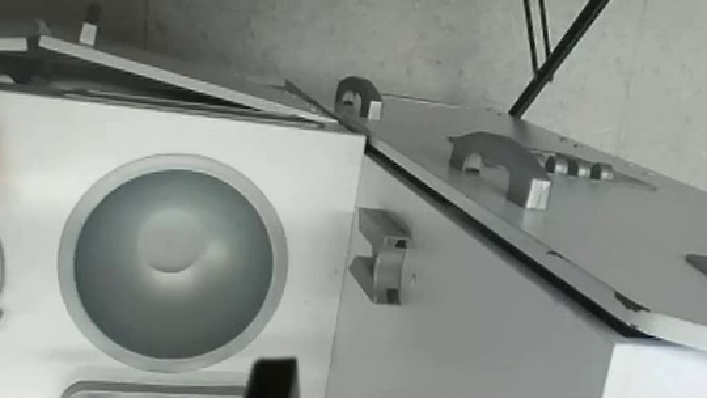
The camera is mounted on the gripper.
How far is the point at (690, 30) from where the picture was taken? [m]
around 1.271 m
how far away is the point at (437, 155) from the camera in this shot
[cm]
around 65.2 cm
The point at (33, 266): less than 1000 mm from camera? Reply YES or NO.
YES
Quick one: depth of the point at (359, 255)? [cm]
around 67.2 cm
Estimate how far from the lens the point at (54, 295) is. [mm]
around 669 mm
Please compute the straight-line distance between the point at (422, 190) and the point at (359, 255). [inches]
around 3.9 in
